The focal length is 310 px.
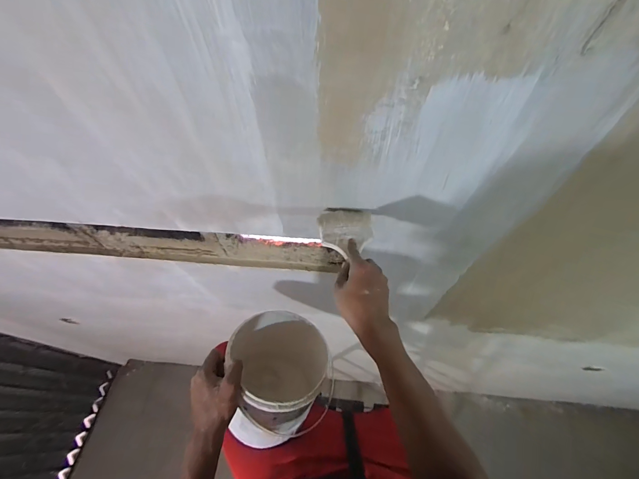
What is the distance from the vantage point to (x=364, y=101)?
0.400m

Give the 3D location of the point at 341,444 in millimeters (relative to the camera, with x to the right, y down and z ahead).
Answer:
(41, 379, 573)

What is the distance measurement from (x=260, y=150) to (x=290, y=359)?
45.4 cm

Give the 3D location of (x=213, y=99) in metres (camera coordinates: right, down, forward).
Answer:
(-0.142, -0.189, 0.416)

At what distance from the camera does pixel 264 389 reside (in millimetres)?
662

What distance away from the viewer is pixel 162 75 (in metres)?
0.393

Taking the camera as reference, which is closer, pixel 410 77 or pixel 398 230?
pixel 410 77

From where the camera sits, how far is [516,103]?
0.385 metres

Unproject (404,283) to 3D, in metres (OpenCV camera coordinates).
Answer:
(0.242, 0.125, 0.879)

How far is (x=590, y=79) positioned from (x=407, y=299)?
730mm

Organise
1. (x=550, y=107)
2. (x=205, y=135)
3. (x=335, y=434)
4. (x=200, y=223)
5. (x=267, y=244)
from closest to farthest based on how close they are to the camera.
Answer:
1. (x=550, y=107)
2. (x=205, y=135)
3. (x=335, y=434)
4. (x=200, y=223)
5. (x=267, y=244)

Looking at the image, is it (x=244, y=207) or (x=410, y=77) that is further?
(x=244, y=207)

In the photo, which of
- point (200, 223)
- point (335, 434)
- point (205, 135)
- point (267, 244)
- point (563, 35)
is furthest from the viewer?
point (267, 244)

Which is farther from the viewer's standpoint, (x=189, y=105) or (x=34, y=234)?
(x=34, y=234)

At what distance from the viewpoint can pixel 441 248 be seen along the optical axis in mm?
703

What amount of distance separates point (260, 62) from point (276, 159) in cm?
16.0

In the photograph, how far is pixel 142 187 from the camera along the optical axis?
61.7 cm

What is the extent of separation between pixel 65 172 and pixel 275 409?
0.600m

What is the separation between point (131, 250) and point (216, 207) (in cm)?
42.6

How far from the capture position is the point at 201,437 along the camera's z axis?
1.474 ft

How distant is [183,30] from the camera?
13.58 inches

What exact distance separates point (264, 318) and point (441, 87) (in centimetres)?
48.7

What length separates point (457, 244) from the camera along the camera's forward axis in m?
0.684
